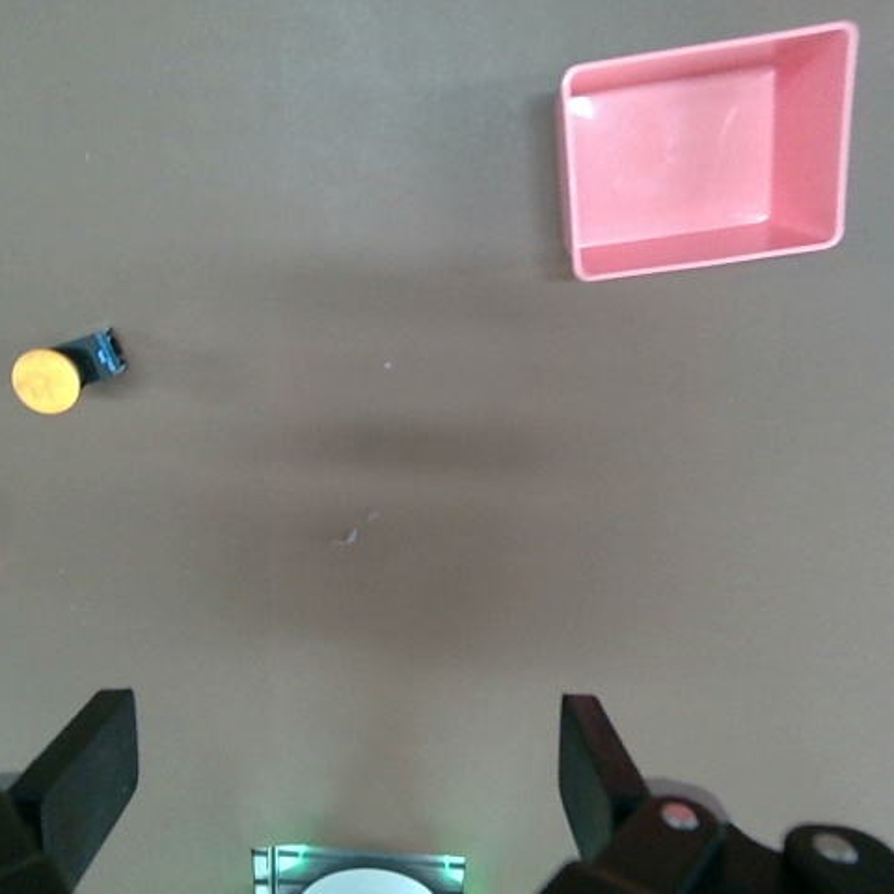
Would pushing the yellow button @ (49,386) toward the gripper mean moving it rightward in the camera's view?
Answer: yes
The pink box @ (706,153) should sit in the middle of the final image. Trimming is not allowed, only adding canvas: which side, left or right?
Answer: right
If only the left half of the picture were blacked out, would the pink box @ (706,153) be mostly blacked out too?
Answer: no
